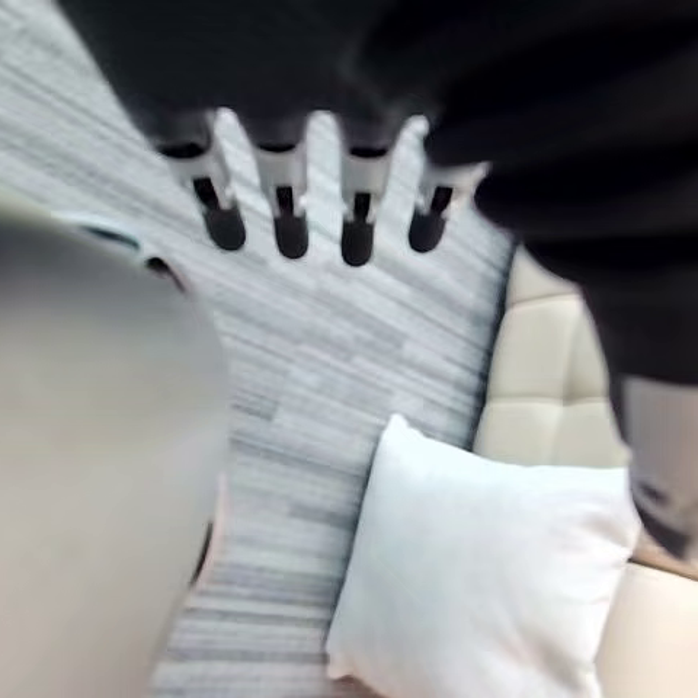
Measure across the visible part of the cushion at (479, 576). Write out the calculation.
Physical size ~ 31.9 cm
Endpoints: (355, 546), (607, 607)
Size in pixels = sqrt((607 - 355)**2 + (607 - 546)**2) = 259 px
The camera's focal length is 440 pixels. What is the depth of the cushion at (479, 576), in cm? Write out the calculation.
Distance from the camera = focal length * physical size / size in pixels = 440 * 31.9 / 259 = 54.2 cm
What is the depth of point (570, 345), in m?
0.71
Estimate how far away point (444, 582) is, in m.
0.53
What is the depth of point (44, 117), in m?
0.52
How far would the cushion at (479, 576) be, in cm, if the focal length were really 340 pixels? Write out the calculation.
Distance from the camera = focal length * physical size / size in pixels = 340 * 31.9 / 259 = 41.9 cm
